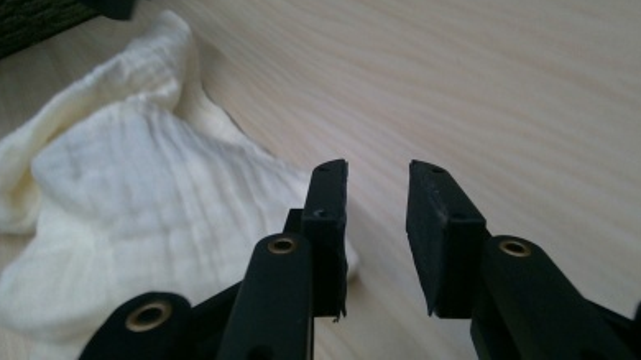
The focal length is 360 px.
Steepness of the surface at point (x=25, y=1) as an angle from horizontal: 89 deg
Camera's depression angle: 54 deg
